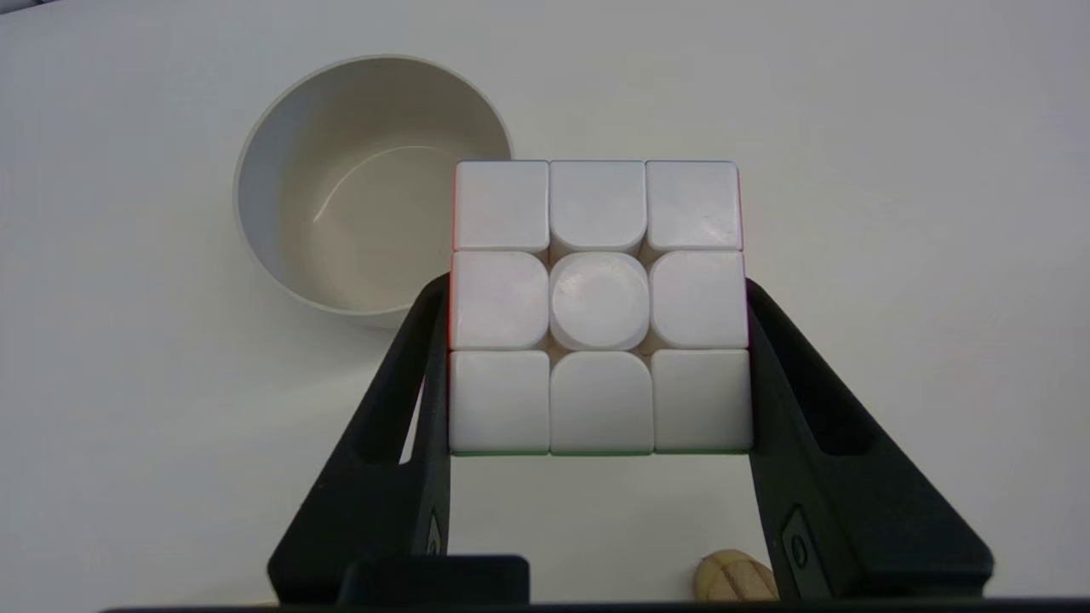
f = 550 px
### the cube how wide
2.0cm

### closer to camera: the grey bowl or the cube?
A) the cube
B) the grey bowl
A) the cube

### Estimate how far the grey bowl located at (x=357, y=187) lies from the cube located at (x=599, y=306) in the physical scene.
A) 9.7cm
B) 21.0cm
B) 21.0cm

